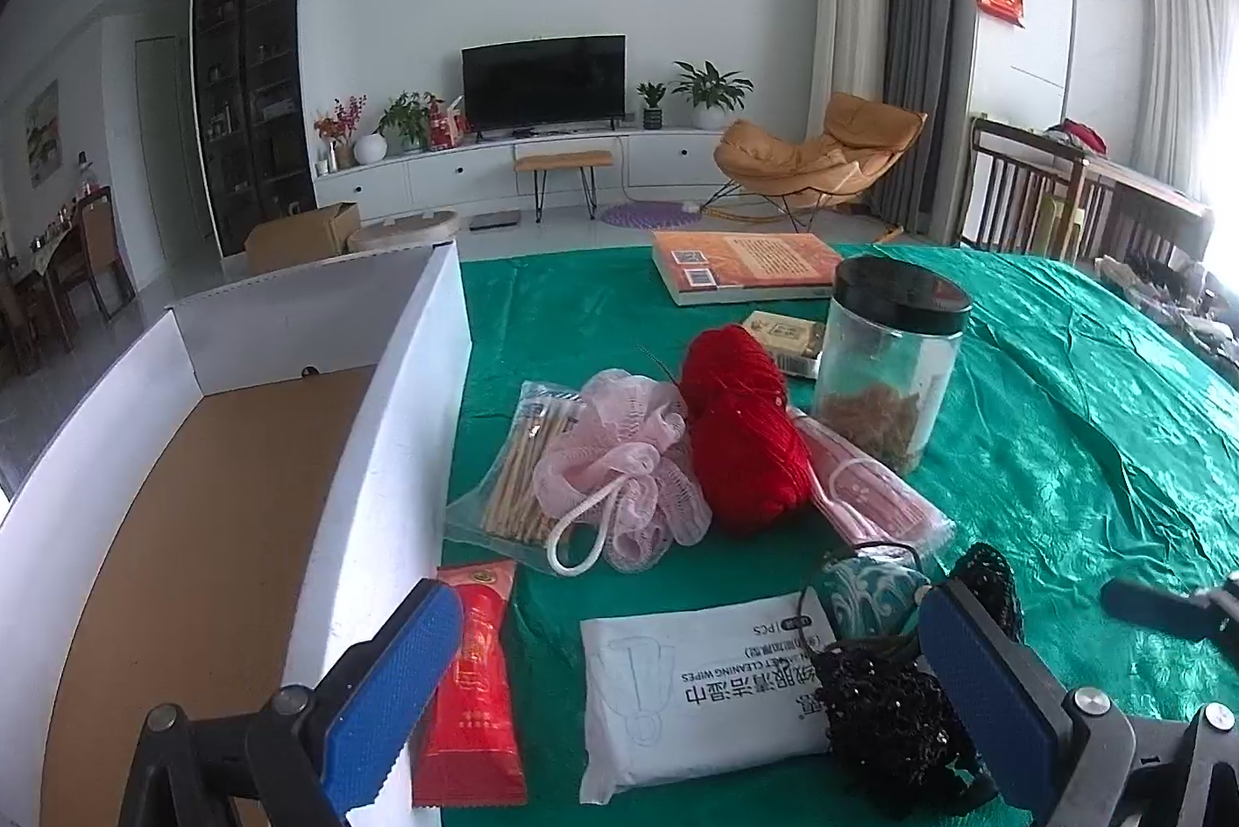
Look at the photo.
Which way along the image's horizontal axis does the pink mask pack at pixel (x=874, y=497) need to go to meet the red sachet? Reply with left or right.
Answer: left
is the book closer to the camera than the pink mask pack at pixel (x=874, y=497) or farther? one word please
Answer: farther
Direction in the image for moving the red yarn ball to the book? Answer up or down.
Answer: up
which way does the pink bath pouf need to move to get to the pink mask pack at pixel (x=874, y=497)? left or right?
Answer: right
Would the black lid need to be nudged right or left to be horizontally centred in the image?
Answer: left
